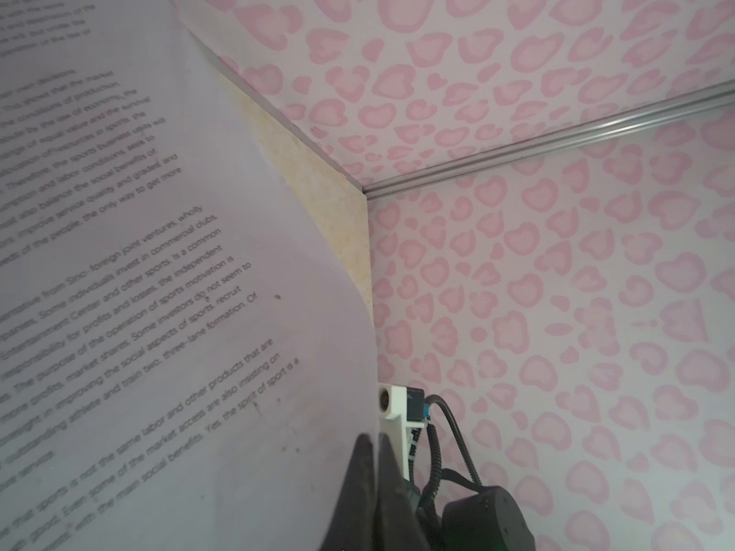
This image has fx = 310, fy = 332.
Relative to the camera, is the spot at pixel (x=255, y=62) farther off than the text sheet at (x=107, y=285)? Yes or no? yes
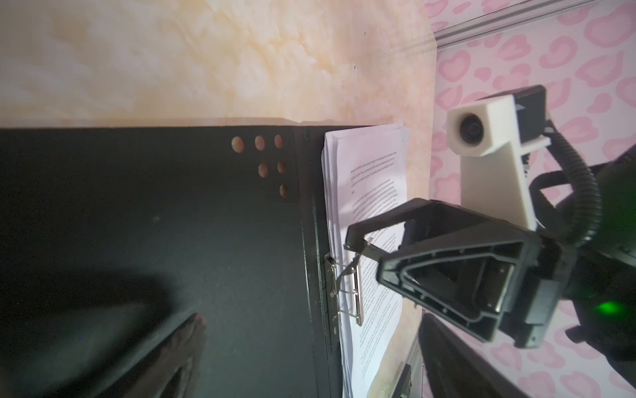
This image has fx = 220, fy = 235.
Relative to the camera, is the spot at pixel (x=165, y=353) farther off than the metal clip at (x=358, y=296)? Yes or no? no
